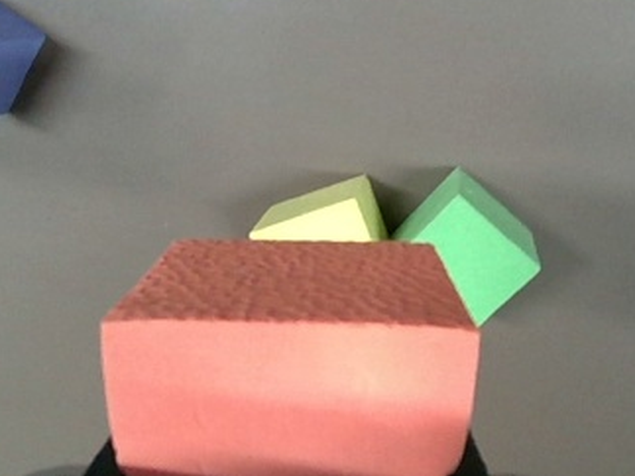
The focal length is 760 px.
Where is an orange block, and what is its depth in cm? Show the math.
Pixel: (289, 384)
Endpoints: (113, 436), (464, 436)
Span in the image = 464 - 113 = 351 px
True span ~ 5.6 cm
Distance = focal length * true span / span in the image = 760 * 5.6 / 351 = 12.1 cm
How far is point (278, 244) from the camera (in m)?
0.171
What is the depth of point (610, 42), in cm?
43.1
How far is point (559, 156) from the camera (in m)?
0.448
